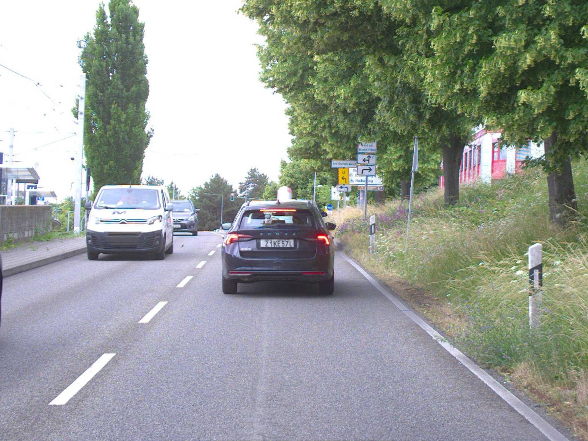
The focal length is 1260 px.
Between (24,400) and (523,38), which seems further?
(523,38)

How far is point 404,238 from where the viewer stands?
3054 cm

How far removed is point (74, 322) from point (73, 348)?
2.66m

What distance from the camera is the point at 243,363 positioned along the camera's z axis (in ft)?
38.1

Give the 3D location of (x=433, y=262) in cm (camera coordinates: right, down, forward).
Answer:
(266, 79, 2405)

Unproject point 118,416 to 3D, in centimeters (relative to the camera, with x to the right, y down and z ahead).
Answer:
(-123, 137, 885)

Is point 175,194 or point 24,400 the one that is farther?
point 175,194

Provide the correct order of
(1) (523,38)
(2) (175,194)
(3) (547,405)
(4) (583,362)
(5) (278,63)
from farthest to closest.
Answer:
(5) (278,63) > (2) (175,194) > (1) (523,38) > (4) (583,362) > (3) (547,405)

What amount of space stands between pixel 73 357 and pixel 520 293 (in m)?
4.57

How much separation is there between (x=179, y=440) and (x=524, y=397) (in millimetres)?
3121

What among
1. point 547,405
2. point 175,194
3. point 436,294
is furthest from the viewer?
point 175,194

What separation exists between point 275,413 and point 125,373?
7.89ft

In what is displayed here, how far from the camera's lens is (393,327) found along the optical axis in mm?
15004

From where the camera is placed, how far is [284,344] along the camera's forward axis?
1320 cm

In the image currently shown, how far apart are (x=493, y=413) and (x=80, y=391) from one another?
323 centimetres

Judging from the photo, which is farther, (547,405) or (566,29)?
(566,29)

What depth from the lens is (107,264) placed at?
28.7 meters

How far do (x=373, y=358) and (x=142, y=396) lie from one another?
317 cm

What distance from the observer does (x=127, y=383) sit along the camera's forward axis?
10413mm

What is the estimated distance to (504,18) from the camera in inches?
623

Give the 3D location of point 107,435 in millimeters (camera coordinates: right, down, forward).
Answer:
(-1192, 1364, 8044)

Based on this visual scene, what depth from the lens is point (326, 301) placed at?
1883cm

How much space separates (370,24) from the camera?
1853cm
